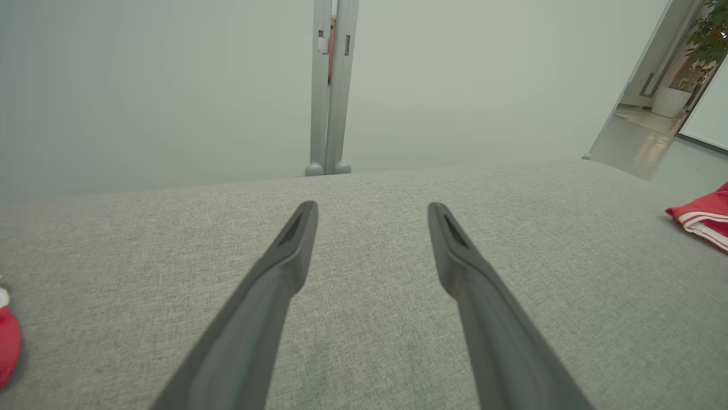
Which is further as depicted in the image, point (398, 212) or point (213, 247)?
point (398, 212)

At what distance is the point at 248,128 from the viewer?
532mm

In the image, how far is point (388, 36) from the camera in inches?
21.22

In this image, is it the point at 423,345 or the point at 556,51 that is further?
the point at 556,51

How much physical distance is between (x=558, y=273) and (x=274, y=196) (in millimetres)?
252

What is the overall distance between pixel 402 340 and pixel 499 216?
0.180 m

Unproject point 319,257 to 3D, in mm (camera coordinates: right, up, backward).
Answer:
(-31, -44, -199)

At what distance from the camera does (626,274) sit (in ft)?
0.738

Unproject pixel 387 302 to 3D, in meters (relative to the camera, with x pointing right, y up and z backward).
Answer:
(0.015, -0.066, -0.173)

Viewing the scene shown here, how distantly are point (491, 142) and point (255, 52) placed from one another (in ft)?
2.107

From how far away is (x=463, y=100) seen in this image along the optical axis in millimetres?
678

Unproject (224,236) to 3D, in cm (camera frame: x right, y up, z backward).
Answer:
(-10.5, -3.0, -20.8)

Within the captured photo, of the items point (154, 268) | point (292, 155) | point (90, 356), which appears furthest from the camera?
point (292, 155)

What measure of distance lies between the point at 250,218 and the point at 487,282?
0.204m

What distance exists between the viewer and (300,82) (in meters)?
0.523

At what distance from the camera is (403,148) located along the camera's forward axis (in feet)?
2.267

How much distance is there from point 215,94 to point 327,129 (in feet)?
0.722

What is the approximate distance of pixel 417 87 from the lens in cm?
61.9

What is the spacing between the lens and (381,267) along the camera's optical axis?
19.8 centimetres

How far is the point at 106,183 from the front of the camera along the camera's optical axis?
1.597ft

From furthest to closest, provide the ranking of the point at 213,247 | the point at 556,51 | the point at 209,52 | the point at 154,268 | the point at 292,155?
the point at 556,51
the point at 292,155
the point at 209,52
the point at 213,247
the point at 154,268

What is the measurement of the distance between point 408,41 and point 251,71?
1.027ft

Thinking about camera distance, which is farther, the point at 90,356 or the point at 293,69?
the point at 293,69
